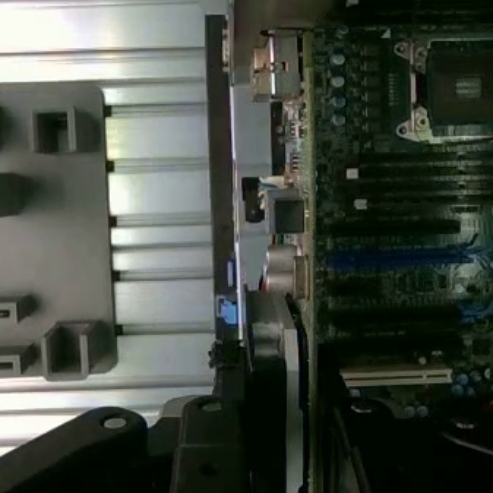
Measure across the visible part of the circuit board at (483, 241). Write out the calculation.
True size ≈ 25.1 cm
Edges: (483, 34), (483, 391)
Size in pixels = 391 - 34 = 357 px
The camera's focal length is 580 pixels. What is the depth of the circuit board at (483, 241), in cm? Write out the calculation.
Distance from the camera = focal length * true size / size in pixels = 580 * 25.1 / 357 = 40.8 cm
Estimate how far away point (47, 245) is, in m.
0.412
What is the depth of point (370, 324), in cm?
40.3
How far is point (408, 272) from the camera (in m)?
0.403
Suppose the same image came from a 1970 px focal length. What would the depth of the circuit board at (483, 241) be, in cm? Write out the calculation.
Distance from the camera = focal length * true size / size in pixels = 1970 * 25.1 / 357 = 138.5 cm
